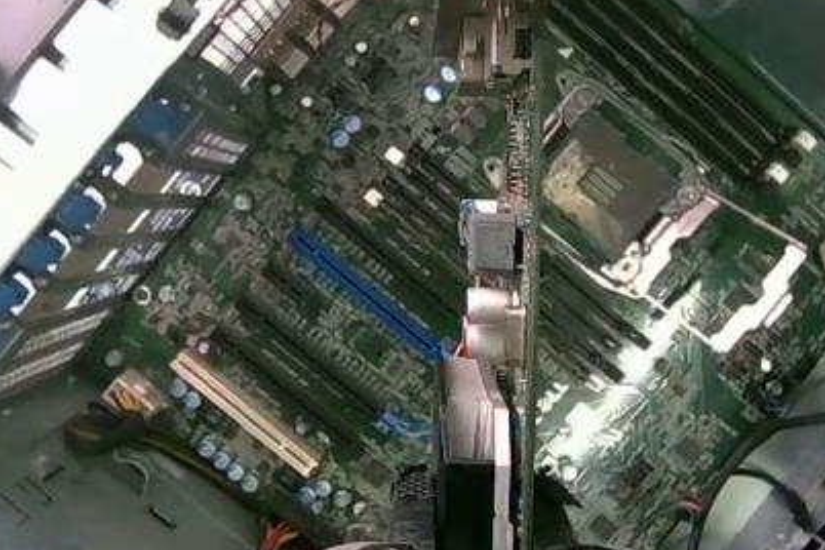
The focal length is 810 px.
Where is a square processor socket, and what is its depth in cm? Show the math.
Pixel: (614, 189)
Edges: (560, 148), (650, 220)
Apparent size = √((650 - 560)² + (220 - 148)²) = 115 px
True size ≈ 5.7 cm
Distance = focal length · true size / apparent size = 810 · 5.7 / 115 = 40.1 cm
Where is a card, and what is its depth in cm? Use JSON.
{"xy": [481, 448], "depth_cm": 13.1}
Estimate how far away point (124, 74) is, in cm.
24.4
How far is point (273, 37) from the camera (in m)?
0.367
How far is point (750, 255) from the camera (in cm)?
40.1
